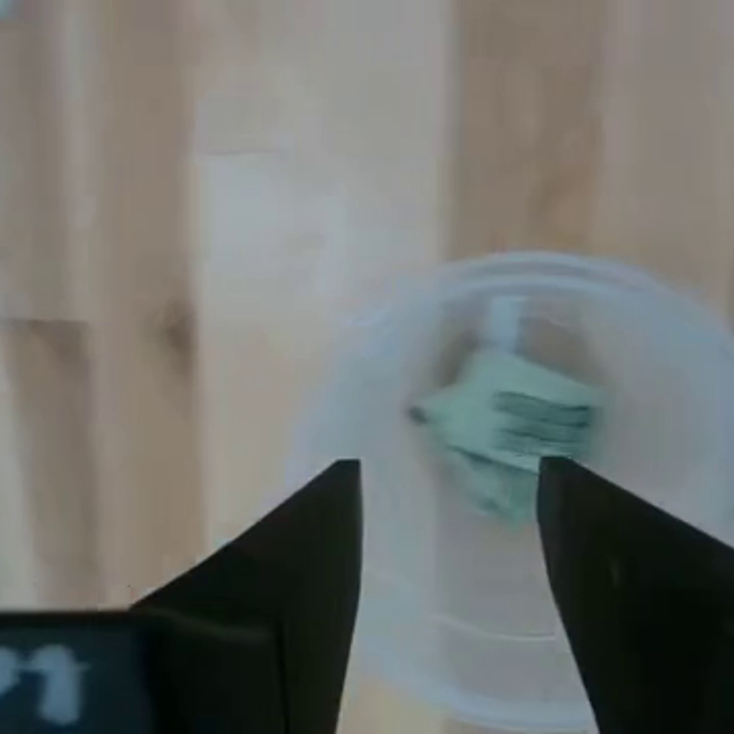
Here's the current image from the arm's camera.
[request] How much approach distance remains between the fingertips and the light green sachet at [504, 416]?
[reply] 10.4 cm
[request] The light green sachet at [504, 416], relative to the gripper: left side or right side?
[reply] right
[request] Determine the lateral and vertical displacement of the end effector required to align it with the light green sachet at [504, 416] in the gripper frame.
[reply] right 2.5 cm / down 3.3 cm
